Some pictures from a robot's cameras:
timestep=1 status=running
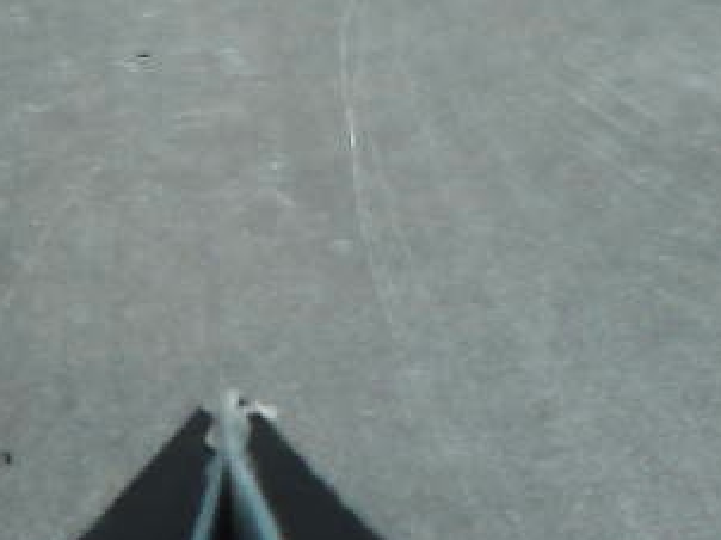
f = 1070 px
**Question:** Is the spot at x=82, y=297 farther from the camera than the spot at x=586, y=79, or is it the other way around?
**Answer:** the spot at x=586, y=79

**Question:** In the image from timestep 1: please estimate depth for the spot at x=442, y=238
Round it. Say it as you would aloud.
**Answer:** thirty-eight centimetres

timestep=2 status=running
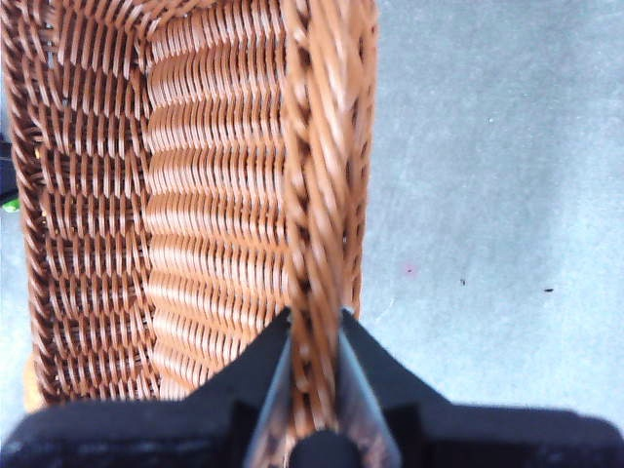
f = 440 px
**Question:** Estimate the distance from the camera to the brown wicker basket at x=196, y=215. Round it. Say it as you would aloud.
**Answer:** twenty-one centimetres

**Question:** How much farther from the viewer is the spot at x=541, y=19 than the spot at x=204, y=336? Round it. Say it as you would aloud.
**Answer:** eight centimetres

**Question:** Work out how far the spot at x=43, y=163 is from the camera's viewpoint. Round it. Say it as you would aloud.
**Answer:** twenty-two centimetres

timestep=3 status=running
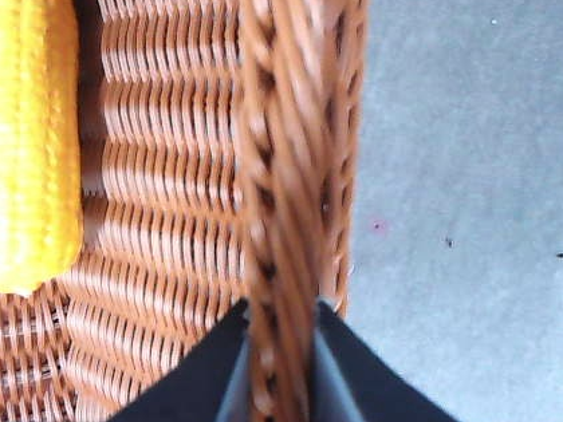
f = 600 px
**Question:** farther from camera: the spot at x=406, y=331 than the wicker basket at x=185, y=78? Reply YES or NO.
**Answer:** YES

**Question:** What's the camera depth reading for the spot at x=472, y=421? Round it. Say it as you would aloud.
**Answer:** thirty-two centimetres

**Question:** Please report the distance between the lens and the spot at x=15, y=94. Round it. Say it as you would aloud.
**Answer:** twenty centimetres

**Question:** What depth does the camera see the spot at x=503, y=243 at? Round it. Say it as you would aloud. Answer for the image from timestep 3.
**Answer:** thirty-one centimetres

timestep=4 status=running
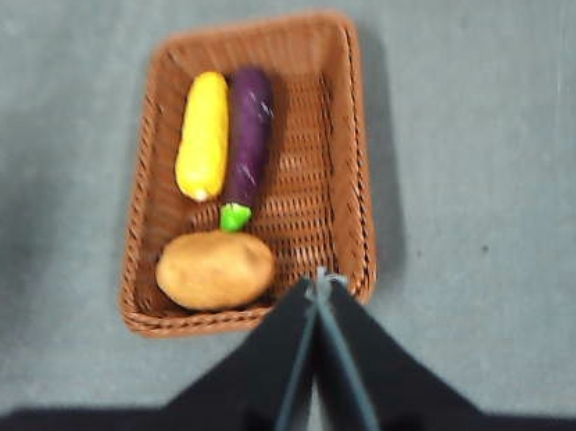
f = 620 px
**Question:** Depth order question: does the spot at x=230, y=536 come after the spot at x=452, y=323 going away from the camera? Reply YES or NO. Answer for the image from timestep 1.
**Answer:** NO

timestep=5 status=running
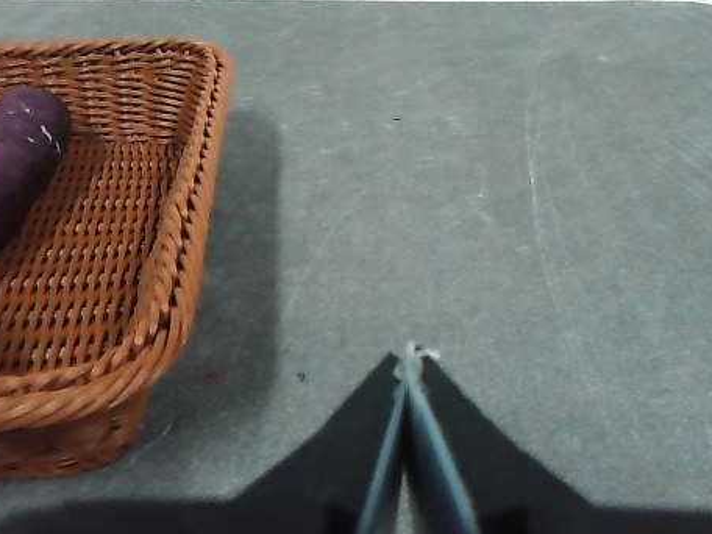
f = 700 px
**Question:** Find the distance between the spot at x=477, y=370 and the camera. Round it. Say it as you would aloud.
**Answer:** thirty centimetres

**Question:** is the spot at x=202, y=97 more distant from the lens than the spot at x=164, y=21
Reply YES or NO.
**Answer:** NO

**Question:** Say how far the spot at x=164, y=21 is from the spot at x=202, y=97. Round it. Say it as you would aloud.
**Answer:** thirty-three centimetres

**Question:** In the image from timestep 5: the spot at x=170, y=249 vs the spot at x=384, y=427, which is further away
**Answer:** the spot at x=170, y=249

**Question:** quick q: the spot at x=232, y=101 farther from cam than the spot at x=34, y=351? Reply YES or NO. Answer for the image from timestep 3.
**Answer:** NO

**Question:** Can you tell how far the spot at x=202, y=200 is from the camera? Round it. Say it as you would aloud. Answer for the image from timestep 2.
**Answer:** twenty-one centimetres

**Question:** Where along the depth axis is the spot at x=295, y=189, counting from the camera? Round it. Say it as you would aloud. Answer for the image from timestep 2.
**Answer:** eleven centimetres

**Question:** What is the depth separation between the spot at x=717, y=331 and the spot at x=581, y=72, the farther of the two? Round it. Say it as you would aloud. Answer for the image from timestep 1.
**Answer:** fourteen centimetres

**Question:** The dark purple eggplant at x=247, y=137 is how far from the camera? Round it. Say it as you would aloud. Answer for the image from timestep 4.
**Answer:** fifty-four centimetres

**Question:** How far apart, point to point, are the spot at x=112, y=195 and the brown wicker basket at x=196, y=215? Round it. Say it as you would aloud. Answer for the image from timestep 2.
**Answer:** six centimetres

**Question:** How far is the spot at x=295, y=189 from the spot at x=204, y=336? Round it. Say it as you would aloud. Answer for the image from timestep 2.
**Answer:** thirteen centimetres

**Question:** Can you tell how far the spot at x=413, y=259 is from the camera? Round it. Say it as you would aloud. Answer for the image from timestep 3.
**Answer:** thirty-two centimetres

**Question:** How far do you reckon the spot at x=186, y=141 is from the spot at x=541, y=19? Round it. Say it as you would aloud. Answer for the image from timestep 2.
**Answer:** twenty-five centimetres

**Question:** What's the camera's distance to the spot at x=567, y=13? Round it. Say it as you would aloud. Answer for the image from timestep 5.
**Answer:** sixty-eight centimetres

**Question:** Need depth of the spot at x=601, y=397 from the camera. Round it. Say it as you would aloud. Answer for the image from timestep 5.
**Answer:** twenty-eight centimetres

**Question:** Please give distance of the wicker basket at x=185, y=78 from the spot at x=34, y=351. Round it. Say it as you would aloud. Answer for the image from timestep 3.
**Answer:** thirteen centimetres

